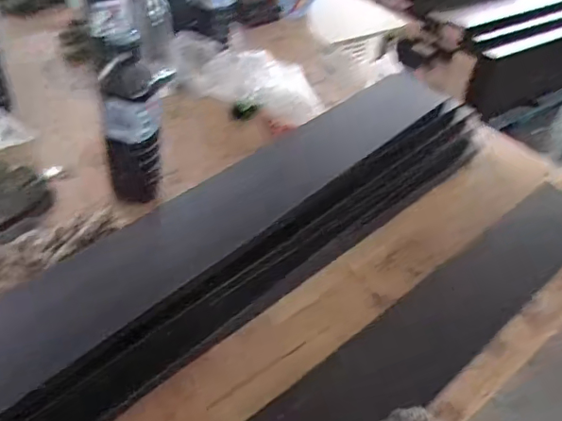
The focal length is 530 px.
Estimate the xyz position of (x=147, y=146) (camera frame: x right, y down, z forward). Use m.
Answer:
(-0.154, -0.074, 0.601)

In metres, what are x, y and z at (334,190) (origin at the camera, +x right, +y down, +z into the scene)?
(0.059, -0.022, 0.583)

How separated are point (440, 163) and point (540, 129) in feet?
5.61

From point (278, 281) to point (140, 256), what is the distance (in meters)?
0.14

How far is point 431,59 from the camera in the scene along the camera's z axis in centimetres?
207.8

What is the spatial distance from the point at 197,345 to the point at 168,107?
453mm

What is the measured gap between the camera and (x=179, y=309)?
0.45 metres

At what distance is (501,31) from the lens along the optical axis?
2.55 m

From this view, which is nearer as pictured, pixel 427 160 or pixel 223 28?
pixel 427 160

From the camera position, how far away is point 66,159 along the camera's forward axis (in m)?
0.70

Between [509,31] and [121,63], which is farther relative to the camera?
[509,31]

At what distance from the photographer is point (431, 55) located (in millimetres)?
2051

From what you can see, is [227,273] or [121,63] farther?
[121,63]

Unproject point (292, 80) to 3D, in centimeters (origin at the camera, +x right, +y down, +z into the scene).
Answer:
(1.6, -19.2, 78.4)

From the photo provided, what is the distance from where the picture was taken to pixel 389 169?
66.5cm

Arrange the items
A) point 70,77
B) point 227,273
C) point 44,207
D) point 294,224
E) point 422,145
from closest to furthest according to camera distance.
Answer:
point 227,273
point 294,224
point 44,207
point 422,145
point 70,77

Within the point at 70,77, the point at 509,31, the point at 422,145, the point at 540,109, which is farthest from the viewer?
the point at 509,31

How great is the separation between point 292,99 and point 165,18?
22.0cm

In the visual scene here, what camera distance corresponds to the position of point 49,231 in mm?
559

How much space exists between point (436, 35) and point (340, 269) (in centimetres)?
164.5

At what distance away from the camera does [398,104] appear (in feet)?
2.23

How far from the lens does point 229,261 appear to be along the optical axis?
1.583 feet

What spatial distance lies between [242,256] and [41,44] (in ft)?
2.11
